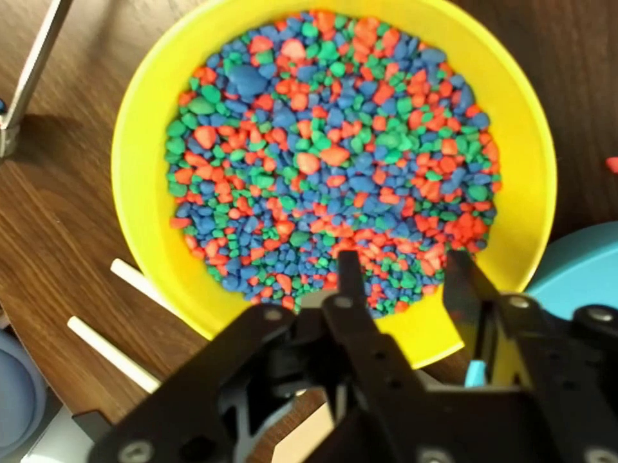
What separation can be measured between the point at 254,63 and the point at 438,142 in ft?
0.27

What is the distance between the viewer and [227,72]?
19.0cm

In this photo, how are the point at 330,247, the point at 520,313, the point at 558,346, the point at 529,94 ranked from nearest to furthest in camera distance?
1. the point at 558,346
2. the point at 520,313
3. the point at 529,94
4. the point at 330,247

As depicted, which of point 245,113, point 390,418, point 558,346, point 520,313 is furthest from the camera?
point 245,113

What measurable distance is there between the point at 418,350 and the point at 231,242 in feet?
0.34

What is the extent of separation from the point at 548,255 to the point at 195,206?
0.17 m

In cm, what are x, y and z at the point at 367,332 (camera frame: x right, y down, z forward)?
(1.4, 2.4, 11.2)

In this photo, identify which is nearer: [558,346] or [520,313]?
[558,346]

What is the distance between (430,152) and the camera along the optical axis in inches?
7.83

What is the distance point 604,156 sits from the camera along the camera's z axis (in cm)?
23.0

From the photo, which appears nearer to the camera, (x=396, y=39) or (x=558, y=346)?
(x=558, y=346)

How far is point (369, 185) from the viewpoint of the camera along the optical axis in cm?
20.2

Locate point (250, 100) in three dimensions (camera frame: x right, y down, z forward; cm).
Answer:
(-2.4, -5.5, 19.8)

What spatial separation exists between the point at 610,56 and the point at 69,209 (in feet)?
0.97

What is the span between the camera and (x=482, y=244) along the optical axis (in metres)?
0.21

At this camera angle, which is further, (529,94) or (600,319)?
(529,94)

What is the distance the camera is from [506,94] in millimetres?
168

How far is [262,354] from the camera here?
105mm

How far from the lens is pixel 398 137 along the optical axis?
0.19 meters

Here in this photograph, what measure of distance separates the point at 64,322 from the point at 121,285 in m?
0.06

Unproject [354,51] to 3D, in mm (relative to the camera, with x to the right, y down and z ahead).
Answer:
(18, -71, 185)

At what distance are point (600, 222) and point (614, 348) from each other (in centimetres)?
16.2

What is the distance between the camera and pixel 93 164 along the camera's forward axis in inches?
10.56
